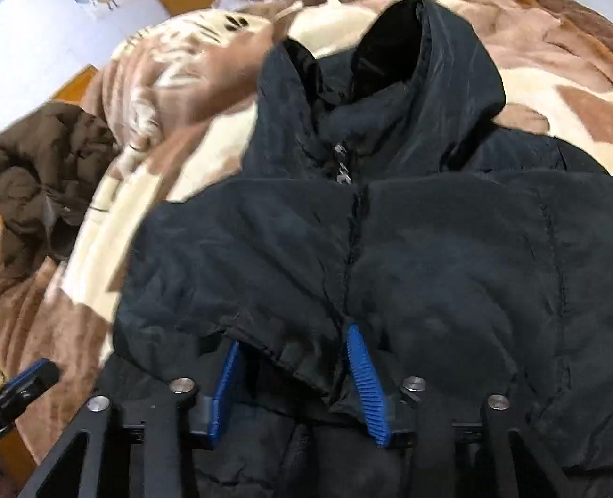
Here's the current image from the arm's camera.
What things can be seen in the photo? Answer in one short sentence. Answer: There is a black jacket, a brown and cream patterned blanket, a dark brown puffy item, and black grippers with blue pads.
Estimate how far from the lens the point at (65, 321) is. No need to be exact. Answer: 36 cm.
I need to know which of the point at (298, 359) and the point at (152, 343) is farther from the camera. Answer: The point at (152, 343).
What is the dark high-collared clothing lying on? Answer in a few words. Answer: On a patterned blanket
What depth does the camera see the point at (294, 13) at? No need to be exact. Answer: 44 cm.
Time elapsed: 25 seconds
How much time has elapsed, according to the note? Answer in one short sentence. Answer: The time elapsed is 25 seconds.
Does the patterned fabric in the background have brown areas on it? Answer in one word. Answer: Yes
The point at (431, 165) further away than the point at (59, 218)? Answer: Nope.
